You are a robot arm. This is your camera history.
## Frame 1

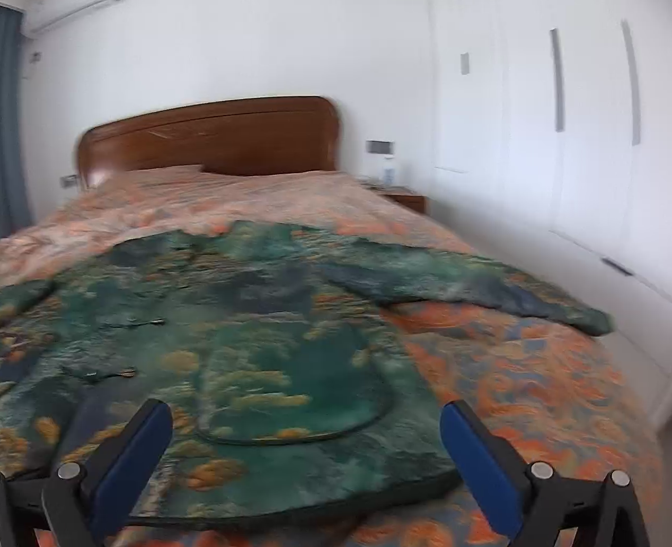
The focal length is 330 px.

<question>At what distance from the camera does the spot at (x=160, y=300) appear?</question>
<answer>The camera is 356 millimetres from the spot at (x=160, y=300).</answer>
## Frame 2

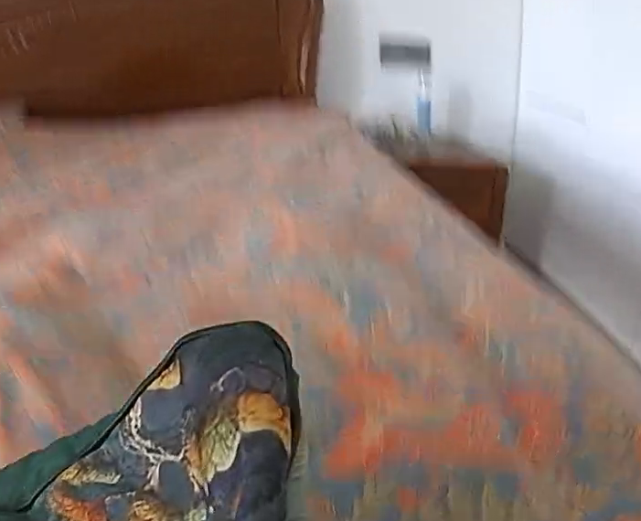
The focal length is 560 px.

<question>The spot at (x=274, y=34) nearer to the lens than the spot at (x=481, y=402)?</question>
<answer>no</answer>
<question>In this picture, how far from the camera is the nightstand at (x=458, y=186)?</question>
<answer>Looks like 1655 millimetres.</answer>
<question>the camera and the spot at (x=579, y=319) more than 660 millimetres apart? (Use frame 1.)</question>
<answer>no</answer>
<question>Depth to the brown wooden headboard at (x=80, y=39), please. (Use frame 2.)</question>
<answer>It's about 1491 millimetres away.</answer>
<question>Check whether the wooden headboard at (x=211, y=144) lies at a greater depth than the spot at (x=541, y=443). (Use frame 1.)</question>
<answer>yes</answer>
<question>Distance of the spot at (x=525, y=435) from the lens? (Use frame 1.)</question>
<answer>189 millimetres from the camera.</answer>
